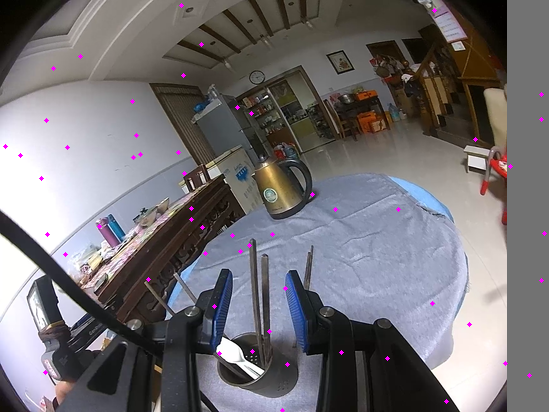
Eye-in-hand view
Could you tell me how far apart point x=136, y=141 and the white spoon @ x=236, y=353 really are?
approx. 2.35 meters
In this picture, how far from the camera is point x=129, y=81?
approx. 1.74 meters
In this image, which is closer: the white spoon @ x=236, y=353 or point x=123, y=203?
the white spoon @ x=236, y=353
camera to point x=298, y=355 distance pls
approx. 0.26 meters
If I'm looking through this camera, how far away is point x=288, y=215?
approx. 0.69 meters
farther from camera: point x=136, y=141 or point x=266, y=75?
point x=266, y=75
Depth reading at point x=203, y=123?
approx. 2.93 meters
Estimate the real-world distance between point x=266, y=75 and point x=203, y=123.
approx. 2.31 meters
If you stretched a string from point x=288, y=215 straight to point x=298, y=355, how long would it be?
approx. 0.50 meters
